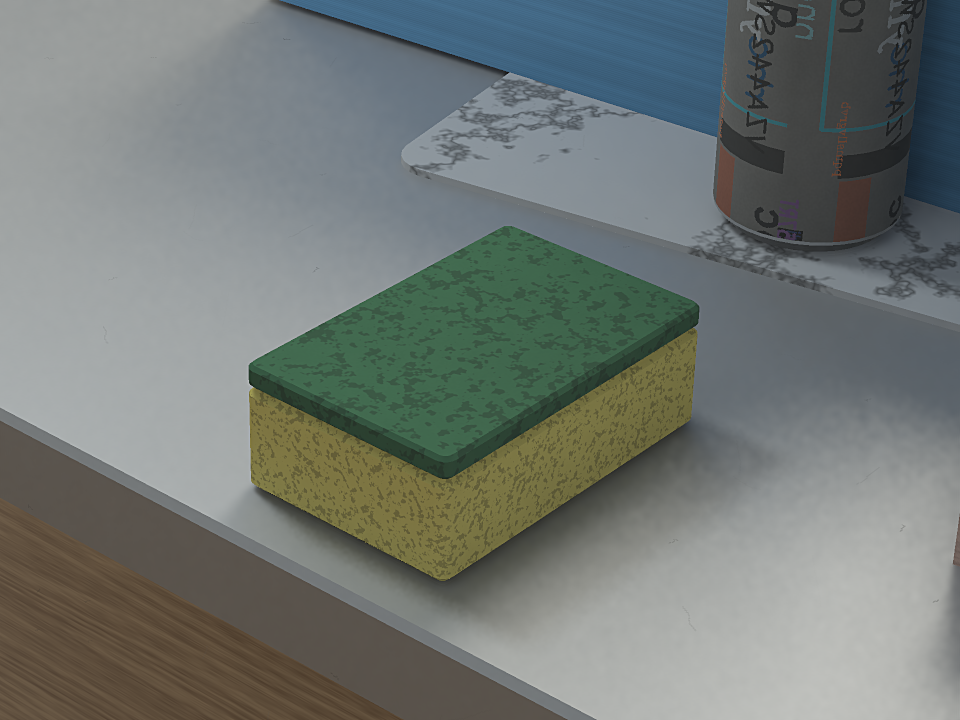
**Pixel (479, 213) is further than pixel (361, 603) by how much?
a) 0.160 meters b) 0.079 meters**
a) 0.160 meters

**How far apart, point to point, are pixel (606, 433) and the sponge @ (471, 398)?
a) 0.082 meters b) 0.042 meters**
b) 0.042 meters

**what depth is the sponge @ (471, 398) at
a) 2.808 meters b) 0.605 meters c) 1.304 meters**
b) 0.605 meters

